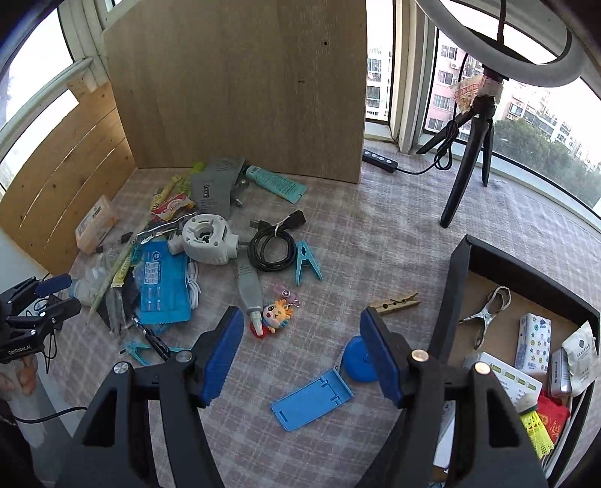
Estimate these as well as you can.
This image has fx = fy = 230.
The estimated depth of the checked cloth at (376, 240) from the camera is 27.9cm.
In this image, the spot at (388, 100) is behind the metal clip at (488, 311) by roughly 13.3cm.
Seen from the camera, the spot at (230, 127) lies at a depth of 32.5cm.
